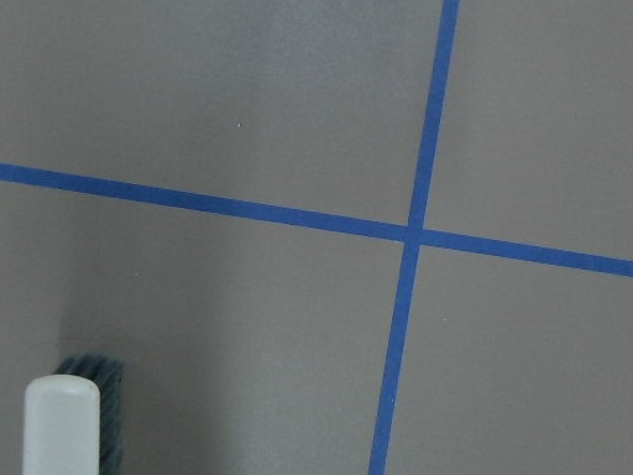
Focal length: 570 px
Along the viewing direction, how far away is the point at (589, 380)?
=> The camera is 36.3 cm from the point at (589, 380).
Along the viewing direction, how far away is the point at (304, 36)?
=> The camera is 34.8 cm from the point at (304, 36).
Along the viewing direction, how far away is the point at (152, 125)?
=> The camera is 34.3 cm from the point at (152, 125).
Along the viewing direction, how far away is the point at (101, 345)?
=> The camera is 34.3 cm from the point at (101, 345).
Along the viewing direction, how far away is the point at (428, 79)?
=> The camera is 35.4 cm from the point at (428, 79).
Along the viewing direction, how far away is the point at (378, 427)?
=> The camera is 35.5 cm from the point at (378, 427).
